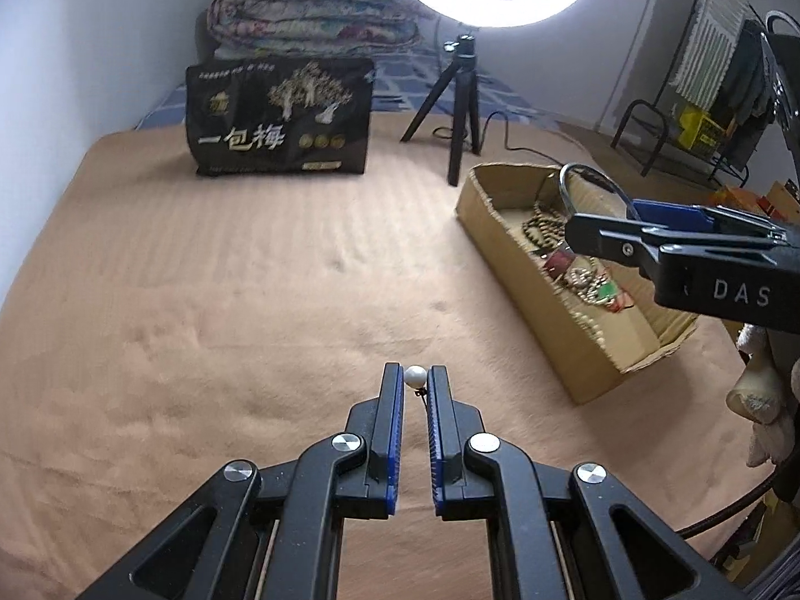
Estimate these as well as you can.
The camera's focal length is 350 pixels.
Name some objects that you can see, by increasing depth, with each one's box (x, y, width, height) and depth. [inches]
1. cardboard box: [457, 164, 239, 240], 8.9 in
2. black snack bag: [186, 58, 189, 118], 13.8 in
3. black tripod: [401, 34, 81, 152], 15.1 in

